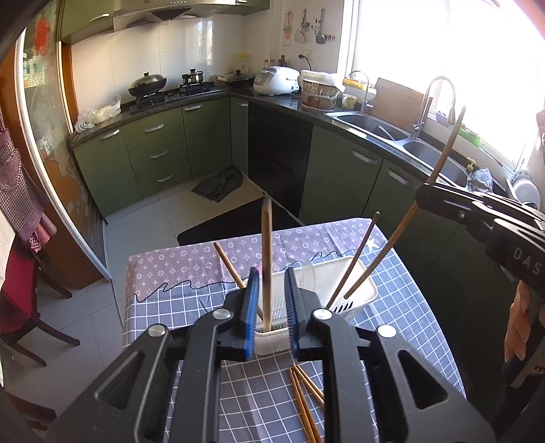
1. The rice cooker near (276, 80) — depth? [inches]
45.2 inches
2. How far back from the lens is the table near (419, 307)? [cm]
33.4 centimetres
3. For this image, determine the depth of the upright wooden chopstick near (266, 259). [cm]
12.3 centimetres
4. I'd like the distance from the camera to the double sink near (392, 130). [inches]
37.4 inches
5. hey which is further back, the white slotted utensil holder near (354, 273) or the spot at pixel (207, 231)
The spot at pixel (207, 231)
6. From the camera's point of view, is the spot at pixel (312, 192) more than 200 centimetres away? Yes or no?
No
